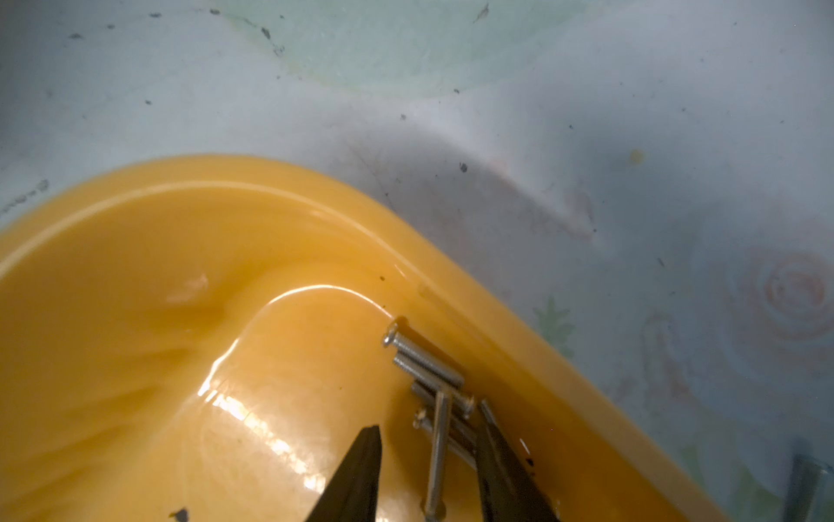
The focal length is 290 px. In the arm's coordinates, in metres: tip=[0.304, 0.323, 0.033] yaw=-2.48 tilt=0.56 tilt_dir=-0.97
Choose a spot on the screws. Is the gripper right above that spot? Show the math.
Screws: at (436, 451)
Going straight down, the gripper lands at: (421, 424)
Gap right in the picture: about 0.005 m
Gap up in the picture: about -0.006 m
Picture right, in the arm's axes = (cos(yaw), sin(yaw)) = (cos(-2.48), sin(-2.48)) = (-0.789, -0.614)
Picture up, in the arm's axes = (-sin(yaw), cos(yaw)) = (0.614, -0.789)
Move = gap right * picture right + gap up * picture up = 0.005 * (-0.789, -0.614) + (-0.006) * (0.614, -0.789) = (-0.008, 0.002) m
New position = tip + move = (0.304, 0.323) + (-0.008, 0.002) = (0.296, 0.325) m
Distance to move = sqrt((-0.008)^2 + 0.002^2) = 0.008 m
Lined up (within 0.02 m)? 0.008 < 0.02, so yes
